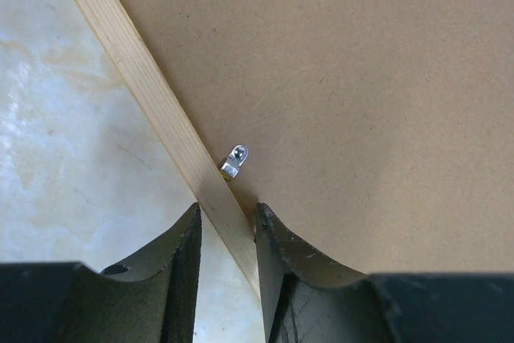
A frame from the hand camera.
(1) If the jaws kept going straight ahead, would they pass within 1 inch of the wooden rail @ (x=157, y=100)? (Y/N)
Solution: N
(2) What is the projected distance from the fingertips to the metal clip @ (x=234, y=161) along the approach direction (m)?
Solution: around 0.024 metres
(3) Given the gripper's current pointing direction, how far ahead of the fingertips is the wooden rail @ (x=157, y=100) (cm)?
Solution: around 3.2 centimetres
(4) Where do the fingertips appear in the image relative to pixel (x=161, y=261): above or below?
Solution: above
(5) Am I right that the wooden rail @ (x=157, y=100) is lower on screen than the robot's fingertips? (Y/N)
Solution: N
